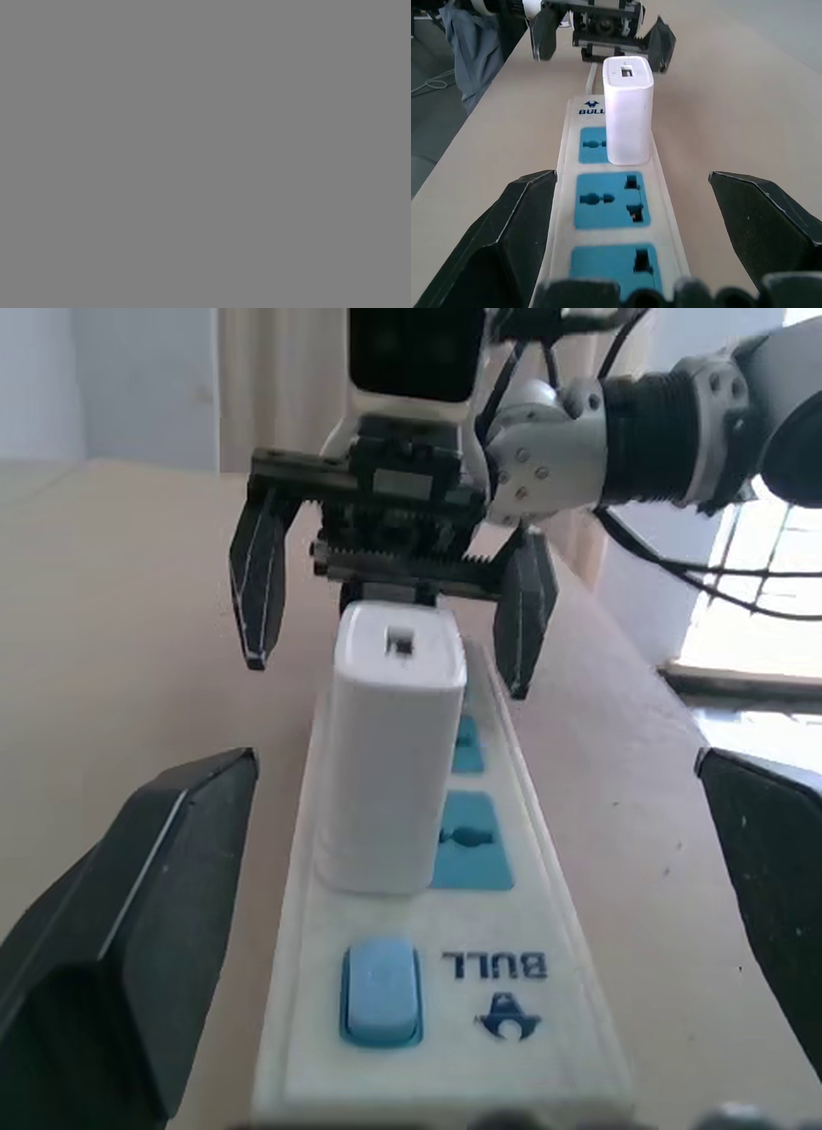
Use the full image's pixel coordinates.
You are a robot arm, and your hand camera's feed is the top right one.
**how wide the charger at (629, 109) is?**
Around 2.4 cm across.

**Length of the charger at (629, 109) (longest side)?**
Somewhere around 6.2 cm.

